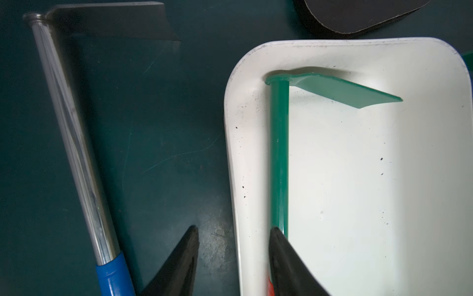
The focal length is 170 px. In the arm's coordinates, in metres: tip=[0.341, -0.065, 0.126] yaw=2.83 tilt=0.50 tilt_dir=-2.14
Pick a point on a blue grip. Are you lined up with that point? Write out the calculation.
Blue grip: at (116, 279)
Where the gripper would land: (221, 187)
Error right in the picture ≈ -0.112 m
Error up in the picture ≈ -0.082 m
Picture right, in the arm's axes = (cos(yaw), sin(yaw)) = (cos(2.83), sin(2.83)) = (-0.952, 0.307)
Picture up, in the arm's axes = (-sin(yaw), cos(yaw)) = (-0.307, -0.952)
Move = error right × picture right + error up × picture up = -0.112 × (-0.952, 0.307) + (-0.082) × (-0.307, -0.952) = (0.132, 0.044) m
Goal = tip + move = (0.341, -0.065) + (0.132, 0.044) = (0.473, -0.021) m
Distance to move = √(0.132² + 0.044²) = 0.139 m
Lined up (within 0.02 m)? 0.139 ≥ 0.02, so no
